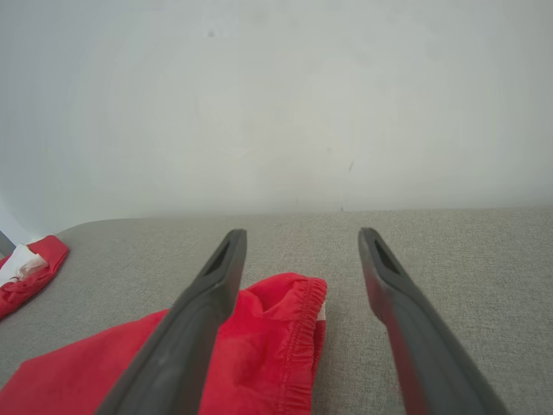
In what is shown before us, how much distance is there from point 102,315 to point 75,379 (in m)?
0.133

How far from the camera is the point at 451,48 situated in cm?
32.6

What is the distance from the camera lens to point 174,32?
1.515 ft

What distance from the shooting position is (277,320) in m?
0.159

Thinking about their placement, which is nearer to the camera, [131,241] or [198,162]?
[131,241]

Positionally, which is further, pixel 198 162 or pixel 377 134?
pixel 198 162

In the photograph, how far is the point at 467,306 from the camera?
18.8 cm

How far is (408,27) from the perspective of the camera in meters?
0.336

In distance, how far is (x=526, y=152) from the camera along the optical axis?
0.342m

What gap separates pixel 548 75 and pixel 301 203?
39.3 cm

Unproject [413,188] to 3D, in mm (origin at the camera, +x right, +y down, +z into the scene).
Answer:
(223, -32, 433)

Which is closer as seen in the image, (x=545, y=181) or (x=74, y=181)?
(x=545, y=181)

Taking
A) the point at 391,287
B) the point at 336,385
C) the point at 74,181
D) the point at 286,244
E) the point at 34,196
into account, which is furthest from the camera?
the point at 34,196

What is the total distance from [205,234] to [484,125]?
40.4cm

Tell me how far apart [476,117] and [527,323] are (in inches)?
11.42

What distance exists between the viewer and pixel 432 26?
32.5 centimetres

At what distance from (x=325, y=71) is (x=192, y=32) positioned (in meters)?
0.209

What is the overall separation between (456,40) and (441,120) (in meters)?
0.095

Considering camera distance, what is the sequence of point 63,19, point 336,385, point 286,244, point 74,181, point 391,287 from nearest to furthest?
point 391,287 → point 336,385 → point 286,244 → point 63,19 → point 74,181

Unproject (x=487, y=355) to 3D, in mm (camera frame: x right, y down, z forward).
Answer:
(135, 95, 156)

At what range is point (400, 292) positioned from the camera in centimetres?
7.4

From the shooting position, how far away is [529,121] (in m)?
0.325

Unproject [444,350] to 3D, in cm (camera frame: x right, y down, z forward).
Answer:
(3.8, 3.3, 5.7)
